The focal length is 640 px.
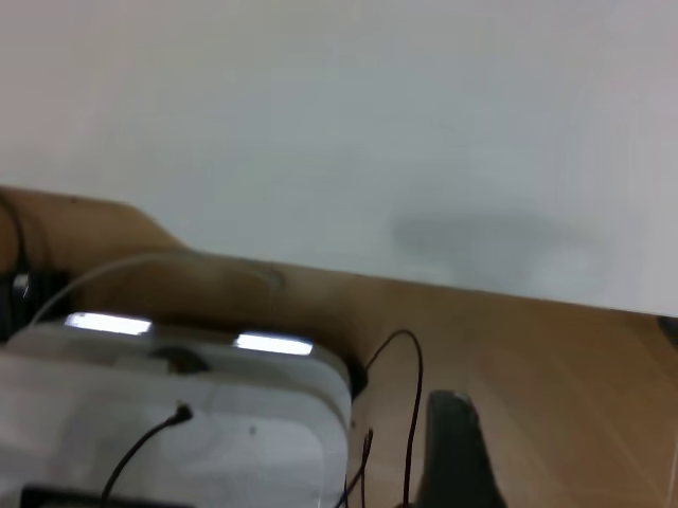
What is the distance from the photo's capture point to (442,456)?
0.320ft

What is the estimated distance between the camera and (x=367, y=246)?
432mm

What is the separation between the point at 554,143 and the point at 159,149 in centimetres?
25.9

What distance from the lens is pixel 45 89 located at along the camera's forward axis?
0.427 meters

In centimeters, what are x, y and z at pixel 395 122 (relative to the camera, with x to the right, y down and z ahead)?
(4.1, -9.0, 42.3)

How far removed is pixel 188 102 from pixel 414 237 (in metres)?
0.174

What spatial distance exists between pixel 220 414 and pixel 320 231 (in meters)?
0.137

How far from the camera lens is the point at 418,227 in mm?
429

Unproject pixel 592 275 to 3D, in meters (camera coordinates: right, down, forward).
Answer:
(0.172, 0.011, 0.429)

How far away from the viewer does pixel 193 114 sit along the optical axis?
42.6 cm

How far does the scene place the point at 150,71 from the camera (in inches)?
16.70

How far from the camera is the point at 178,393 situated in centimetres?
42.5

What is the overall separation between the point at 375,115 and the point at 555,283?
16.3 centimetres

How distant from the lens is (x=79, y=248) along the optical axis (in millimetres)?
443

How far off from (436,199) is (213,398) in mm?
197

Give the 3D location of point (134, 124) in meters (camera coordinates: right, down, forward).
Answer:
(-0.132, -0.090, 0.428)

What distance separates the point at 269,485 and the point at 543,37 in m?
0.341

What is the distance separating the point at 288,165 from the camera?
16.84 inches
